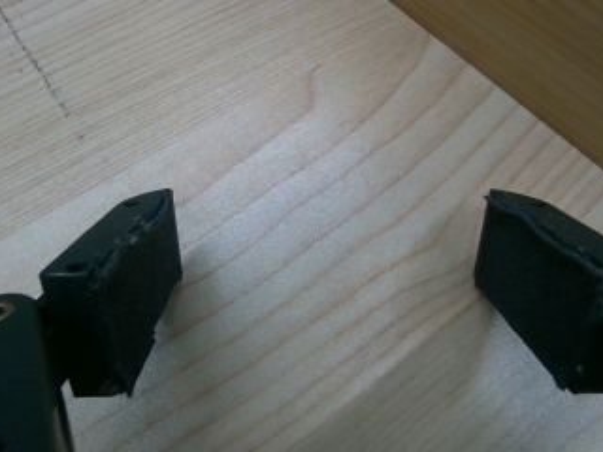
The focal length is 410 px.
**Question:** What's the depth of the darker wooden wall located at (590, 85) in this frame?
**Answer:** approximately 10.5 centimeters

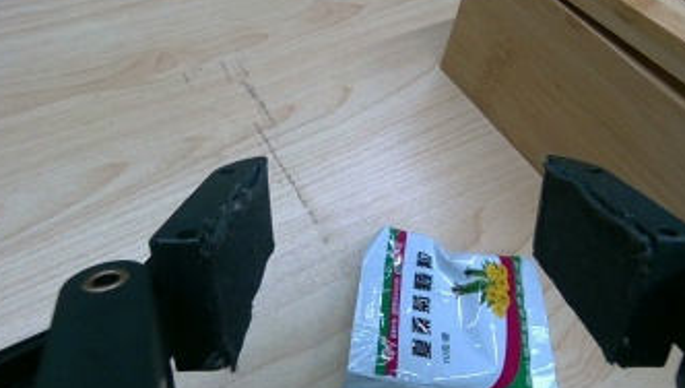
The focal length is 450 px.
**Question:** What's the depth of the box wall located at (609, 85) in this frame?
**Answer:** approximately 16.9 centimeters

